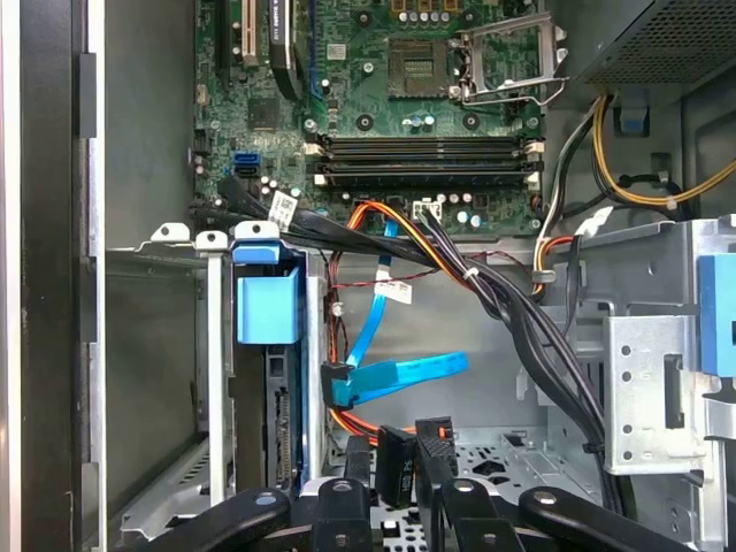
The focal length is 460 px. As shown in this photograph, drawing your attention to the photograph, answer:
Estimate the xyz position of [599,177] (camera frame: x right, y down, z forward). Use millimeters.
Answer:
(153, -67, 295)

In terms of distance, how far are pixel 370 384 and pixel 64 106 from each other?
0.482 feet

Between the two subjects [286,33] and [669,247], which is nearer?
[669,247]

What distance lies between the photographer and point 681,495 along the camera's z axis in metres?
0.182

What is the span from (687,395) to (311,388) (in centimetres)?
14.6

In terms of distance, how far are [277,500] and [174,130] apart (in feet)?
0.817

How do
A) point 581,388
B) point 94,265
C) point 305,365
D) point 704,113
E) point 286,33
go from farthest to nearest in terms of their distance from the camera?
point 704,113 > point 286,33 > point 581,388 > point 305,365 > point 94,265

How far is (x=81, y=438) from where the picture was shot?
164 mm

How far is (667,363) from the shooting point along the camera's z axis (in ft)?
0.566

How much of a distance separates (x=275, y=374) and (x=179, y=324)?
0.145 meters

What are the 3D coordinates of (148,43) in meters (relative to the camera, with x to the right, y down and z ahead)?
(-0.120, -0.132, 0.250)

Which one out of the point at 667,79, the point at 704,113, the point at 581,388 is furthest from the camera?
the point at 704,113

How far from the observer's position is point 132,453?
22.1 cm

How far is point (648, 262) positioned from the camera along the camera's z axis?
20.2 centimetres

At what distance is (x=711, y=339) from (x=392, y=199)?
0.612ft

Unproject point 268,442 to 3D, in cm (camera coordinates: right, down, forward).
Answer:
(-3.9, 6.4, 18.2)

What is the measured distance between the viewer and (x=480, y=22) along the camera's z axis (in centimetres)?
32.1

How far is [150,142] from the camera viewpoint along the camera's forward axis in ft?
0.810

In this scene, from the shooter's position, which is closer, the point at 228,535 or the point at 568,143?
the point at 228,535

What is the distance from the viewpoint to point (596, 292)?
24.9 centimetres

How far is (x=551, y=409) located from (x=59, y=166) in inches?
12.24

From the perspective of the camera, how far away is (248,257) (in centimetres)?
17.3
